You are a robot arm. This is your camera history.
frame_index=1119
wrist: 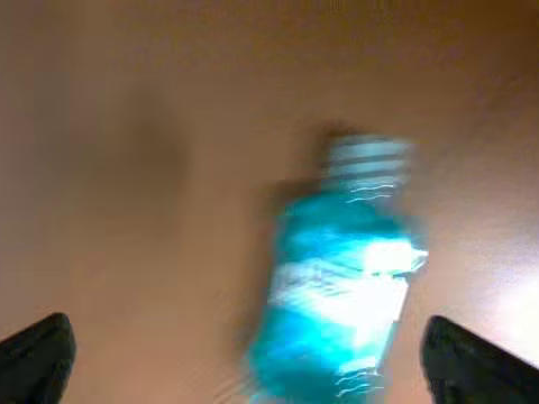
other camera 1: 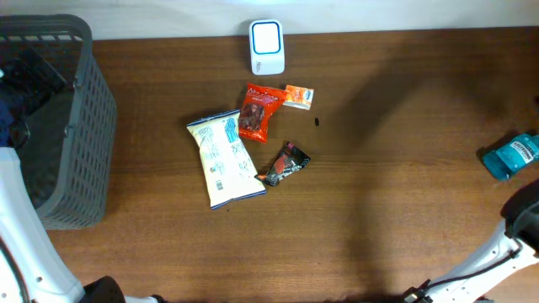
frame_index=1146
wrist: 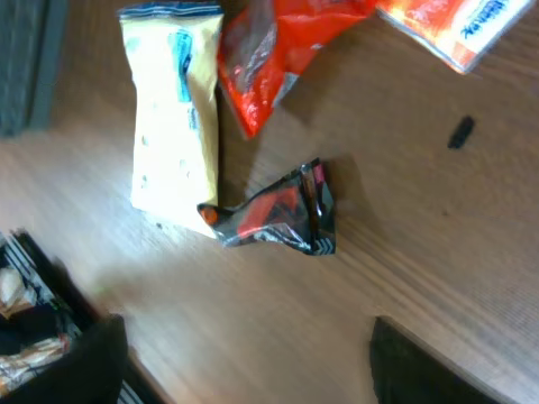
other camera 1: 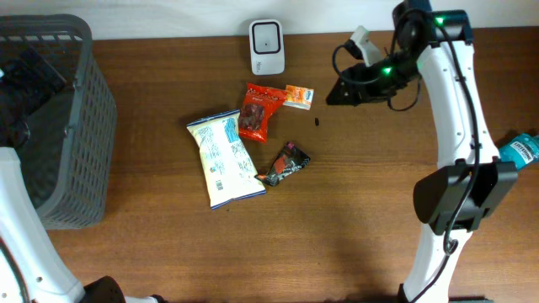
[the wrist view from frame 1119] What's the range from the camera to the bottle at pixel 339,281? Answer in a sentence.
The estimated depth of the bottle at pixel 339,281 from the camera is 20.9 cm.
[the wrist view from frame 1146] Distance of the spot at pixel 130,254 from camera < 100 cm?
yes
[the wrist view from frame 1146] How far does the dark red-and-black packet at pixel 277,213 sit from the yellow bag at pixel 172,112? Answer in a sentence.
The actual distance between the yellow bag at pixel 172,112 and the dark red-and-black packet at pixel 277,213 is close to 14.4 cm.
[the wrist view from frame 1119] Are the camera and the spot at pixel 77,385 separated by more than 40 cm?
no
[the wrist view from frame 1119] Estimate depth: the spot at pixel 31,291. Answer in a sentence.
The spot at pixel 31,291 lies at roughly 27.0 cm from the camera.
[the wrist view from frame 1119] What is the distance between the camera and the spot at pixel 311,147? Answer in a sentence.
The camera depth at the spot at pixel 311,147 is 23.9 cm.
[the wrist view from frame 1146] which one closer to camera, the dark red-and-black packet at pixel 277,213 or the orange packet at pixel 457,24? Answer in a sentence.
Between the dark red-and-black packet at pixel 277,213 and the orange packet at pixel 457,24, the one closer to the camera is the orange packet.
